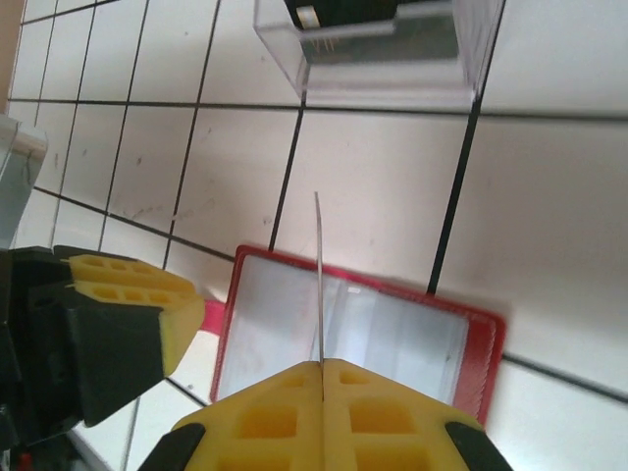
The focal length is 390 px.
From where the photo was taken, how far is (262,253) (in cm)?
23.5

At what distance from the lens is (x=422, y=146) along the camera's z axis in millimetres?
186

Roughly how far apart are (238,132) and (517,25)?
0.168 meters

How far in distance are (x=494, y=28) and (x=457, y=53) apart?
0.059 feet

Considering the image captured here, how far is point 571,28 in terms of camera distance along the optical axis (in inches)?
6.08

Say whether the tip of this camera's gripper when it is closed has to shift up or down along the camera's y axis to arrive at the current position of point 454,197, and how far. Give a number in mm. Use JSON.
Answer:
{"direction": "up", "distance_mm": 53}

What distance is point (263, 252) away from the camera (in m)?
0.234

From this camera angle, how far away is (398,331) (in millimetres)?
178

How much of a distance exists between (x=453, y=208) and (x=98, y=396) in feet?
0.571

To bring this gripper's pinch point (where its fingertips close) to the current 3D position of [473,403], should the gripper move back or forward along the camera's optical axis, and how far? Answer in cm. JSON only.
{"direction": "forward", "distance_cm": 6.4}

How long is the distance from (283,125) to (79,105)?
0.280 m

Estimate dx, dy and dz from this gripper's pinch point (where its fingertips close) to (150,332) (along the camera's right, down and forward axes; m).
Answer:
(-0.072, 0.005, 0.073)

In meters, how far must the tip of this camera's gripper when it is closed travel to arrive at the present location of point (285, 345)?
0.123

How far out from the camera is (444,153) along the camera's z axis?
0.590 ft

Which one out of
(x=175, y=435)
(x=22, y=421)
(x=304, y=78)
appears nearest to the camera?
(x=175, y=435)

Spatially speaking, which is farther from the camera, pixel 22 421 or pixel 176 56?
pixel 176 56

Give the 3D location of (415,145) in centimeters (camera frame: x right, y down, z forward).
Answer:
(4.9, -4.6, 18.8)

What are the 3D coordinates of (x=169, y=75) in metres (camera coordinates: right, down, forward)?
(-0.116, -0.132, 0.309)

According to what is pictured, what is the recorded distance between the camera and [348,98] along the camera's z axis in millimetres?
211

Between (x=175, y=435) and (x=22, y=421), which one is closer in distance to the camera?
(x=175, y=435)

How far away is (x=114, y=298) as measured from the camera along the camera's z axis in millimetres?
169

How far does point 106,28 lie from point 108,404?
0.366 metres

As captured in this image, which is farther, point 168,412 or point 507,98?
point 168,412

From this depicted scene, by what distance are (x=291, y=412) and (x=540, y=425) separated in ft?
0.426

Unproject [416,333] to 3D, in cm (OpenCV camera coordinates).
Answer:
(4.6, 4.2, 17.4)

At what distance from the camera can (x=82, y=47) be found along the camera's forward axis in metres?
0.401

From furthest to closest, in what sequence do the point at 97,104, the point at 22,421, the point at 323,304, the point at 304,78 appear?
the point at 97,104
the point at 304,78
the point at 323,304
the point at 22,421
